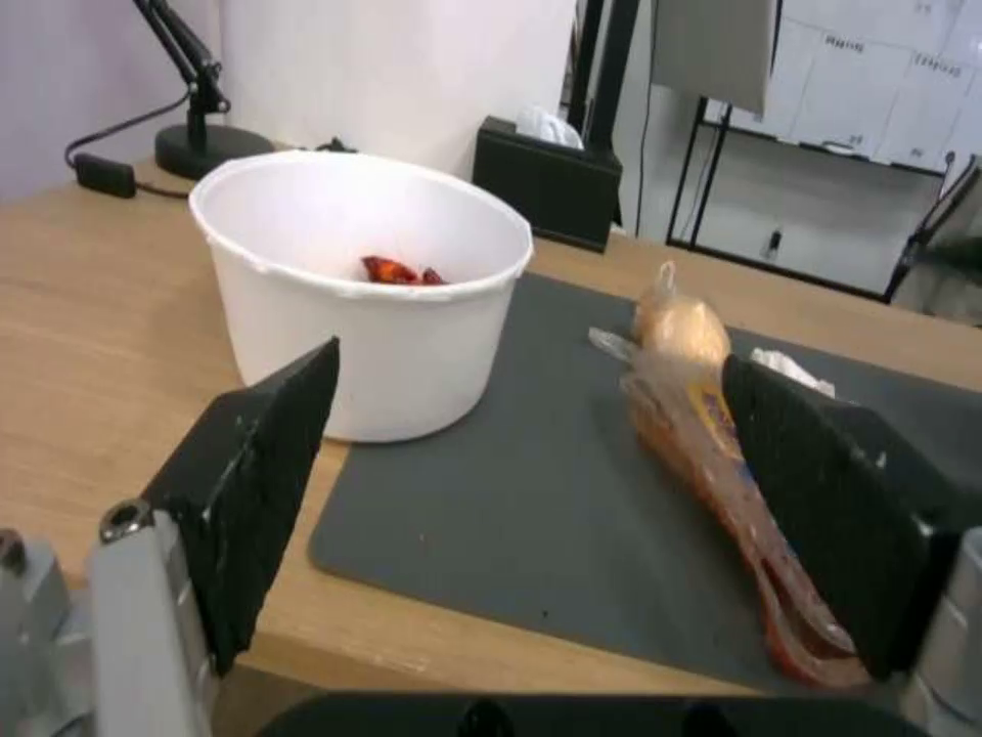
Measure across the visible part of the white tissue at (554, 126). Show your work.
True size ≈ 9.0 cm
Endpoints: (517, 116), (578, 134)
Size in the image = √((578 - 517)² + (134 - 116)²) = 64 px
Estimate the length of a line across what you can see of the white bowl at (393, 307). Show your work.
True size ≈ 17.8 cm
Endpoints: (207, 242), (497, 343)
Size in the image = √((497 - 207)² + (343 - 242)²) = 307 px
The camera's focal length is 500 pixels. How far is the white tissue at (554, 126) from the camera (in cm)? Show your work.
Distance from the camera = focal length × true size / size in the image = 500 × 9.0 / 64 = 70.3 cm
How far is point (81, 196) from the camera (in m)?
0.514
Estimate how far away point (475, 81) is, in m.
0.763
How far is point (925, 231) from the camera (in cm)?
193.6
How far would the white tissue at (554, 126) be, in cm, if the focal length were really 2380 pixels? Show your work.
Distance from the camera = focal length × true size / size in the image = 2380 × 9.0 / 64 = 334.7 cm
